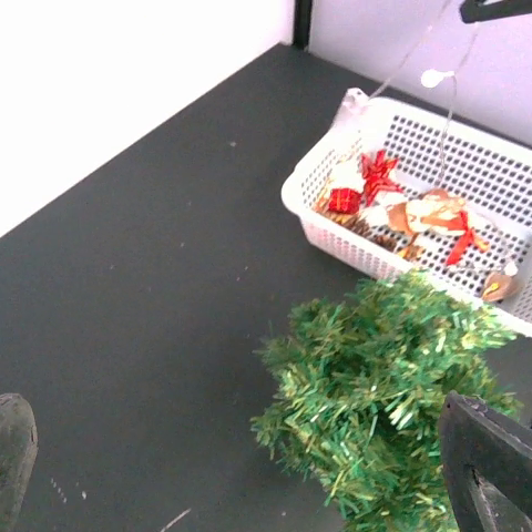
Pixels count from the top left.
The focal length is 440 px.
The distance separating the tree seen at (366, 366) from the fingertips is 19 cm.
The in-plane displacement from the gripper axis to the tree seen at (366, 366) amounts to 8 cm to the right and 10 cm down.
